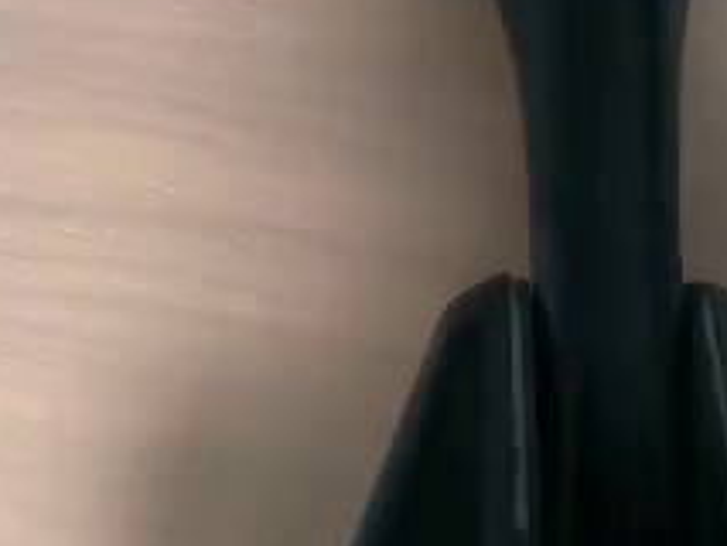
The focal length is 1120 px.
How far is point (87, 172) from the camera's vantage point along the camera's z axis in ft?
0.573

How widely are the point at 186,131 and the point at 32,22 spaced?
3.1 cm

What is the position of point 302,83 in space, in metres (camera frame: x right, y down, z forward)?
(-0.009, -0.028, 0.172)

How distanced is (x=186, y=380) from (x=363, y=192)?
0.121ft

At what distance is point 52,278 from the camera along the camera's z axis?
0.169m

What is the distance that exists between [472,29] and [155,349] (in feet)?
0.216

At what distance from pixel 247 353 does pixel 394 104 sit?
43 mm

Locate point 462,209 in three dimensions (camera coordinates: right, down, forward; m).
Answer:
(0.015, -0.009, 0.163)

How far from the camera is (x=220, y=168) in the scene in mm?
171

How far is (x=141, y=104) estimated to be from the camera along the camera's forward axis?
17.6 centimetres

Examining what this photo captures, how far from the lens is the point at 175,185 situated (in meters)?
0.172

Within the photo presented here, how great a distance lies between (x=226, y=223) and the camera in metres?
0.169

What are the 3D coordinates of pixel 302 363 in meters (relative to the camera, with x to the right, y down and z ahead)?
(-0.008, 0.013, 0.159)

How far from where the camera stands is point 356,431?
0.154m

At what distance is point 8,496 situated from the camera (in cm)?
15.4

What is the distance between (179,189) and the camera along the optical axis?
17.1 cm
